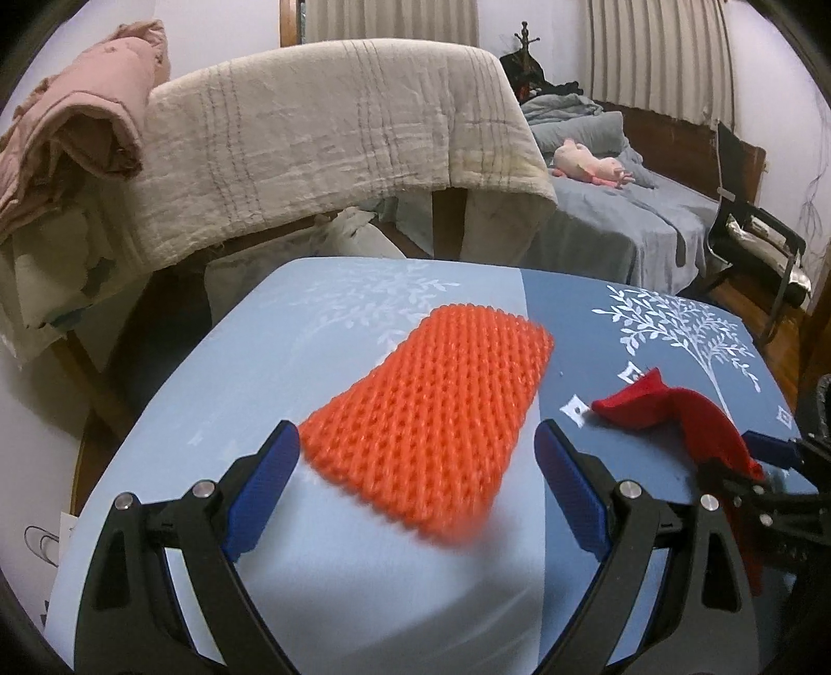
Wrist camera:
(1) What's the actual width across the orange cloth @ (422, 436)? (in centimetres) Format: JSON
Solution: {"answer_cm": 8.9}
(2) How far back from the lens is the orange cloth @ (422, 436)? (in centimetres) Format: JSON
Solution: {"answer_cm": 14.7}
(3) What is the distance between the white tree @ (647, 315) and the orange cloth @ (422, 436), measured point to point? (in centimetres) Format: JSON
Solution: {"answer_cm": 24.8}
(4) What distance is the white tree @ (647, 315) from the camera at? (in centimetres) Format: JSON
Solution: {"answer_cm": 24.6}
